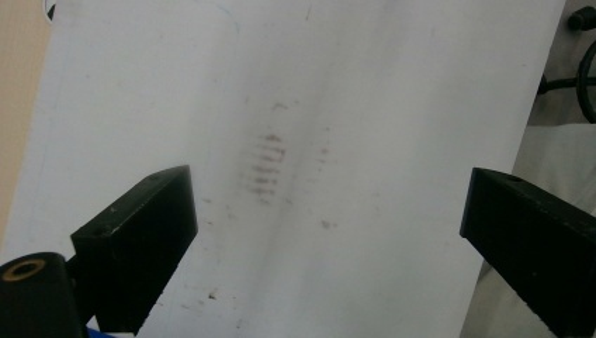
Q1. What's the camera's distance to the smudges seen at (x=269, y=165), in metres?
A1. 0.315 m

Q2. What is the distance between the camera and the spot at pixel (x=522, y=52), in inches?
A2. 11.6 in

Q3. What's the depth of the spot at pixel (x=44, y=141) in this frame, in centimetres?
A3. 33.1 cm

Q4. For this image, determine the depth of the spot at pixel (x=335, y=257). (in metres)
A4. 0.314 m

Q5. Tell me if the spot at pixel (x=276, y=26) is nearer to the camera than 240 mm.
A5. No

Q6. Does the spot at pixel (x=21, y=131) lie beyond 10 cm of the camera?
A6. Yes

